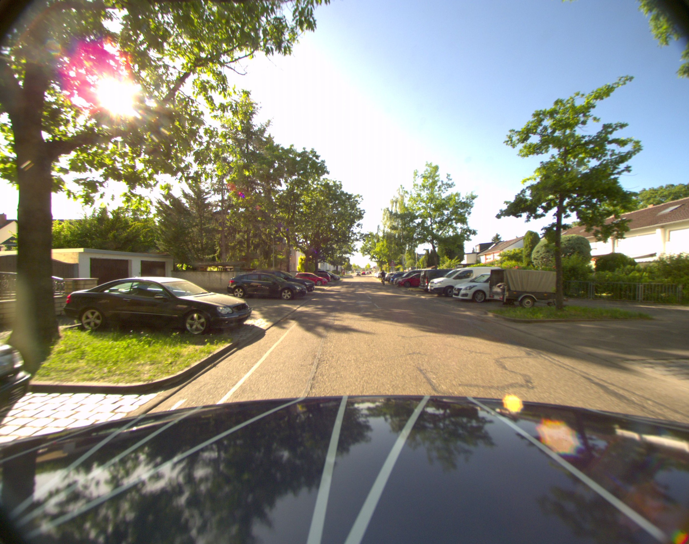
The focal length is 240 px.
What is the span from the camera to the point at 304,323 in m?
8.21

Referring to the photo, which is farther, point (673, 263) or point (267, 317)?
point (673, 263)

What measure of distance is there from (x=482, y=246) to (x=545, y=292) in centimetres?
5843

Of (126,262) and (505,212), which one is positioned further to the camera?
(126,262)

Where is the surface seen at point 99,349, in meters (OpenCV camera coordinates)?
(-4.85, 1.47, 4.77)

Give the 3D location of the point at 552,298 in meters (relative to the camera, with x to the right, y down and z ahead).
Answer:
(8.40, 0.98, 9.85)

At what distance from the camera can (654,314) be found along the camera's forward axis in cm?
840

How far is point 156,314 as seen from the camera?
593cm

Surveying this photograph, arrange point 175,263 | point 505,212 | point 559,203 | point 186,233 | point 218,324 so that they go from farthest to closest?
1. point 175,263
2. point 186,233
3. point 505,212
4. point 559,203
5. point 218,324

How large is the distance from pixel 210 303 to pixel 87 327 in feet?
9.57

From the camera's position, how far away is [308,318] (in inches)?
353

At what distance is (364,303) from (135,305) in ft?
28.4

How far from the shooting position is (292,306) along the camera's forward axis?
11.9 metres

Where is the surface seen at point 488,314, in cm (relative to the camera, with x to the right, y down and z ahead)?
(519, 146, 881)

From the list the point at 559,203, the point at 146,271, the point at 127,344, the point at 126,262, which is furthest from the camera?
the point at 146,271

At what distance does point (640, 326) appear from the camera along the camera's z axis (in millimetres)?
6825

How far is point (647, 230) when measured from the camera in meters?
22.1

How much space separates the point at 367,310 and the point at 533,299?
676 cm

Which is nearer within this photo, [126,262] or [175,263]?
[126,262]

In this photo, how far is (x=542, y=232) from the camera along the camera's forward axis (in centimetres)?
808

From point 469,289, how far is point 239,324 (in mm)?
10718

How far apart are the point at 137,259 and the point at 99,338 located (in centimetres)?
1247

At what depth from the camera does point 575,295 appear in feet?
42.6
